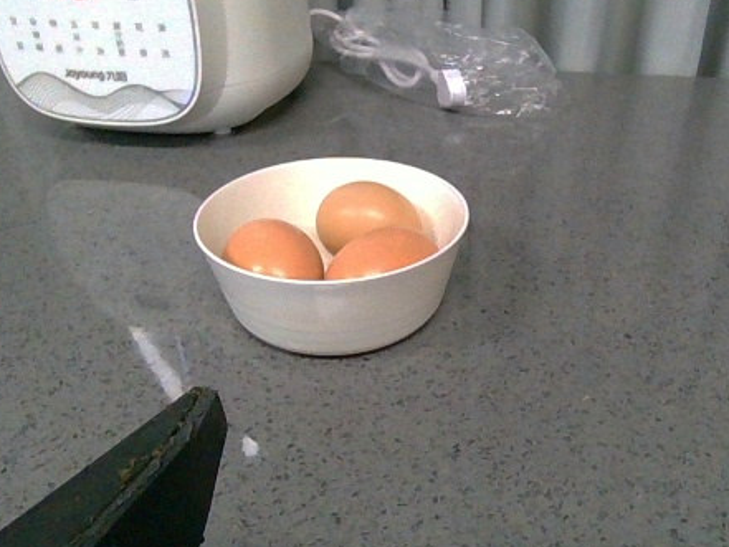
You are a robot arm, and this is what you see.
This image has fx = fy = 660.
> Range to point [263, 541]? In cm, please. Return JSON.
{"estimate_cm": 21}
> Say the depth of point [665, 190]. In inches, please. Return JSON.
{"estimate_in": 16}
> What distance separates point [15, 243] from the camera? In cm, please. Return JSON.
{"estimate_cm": 37}
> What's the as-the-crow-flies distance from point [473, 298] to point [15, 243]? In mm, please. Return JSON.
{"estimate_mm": 251}
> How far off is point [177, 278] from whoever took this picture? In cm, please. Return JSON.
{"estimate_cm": 34}
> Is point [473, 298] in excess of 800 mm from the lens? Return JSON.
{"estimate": false}
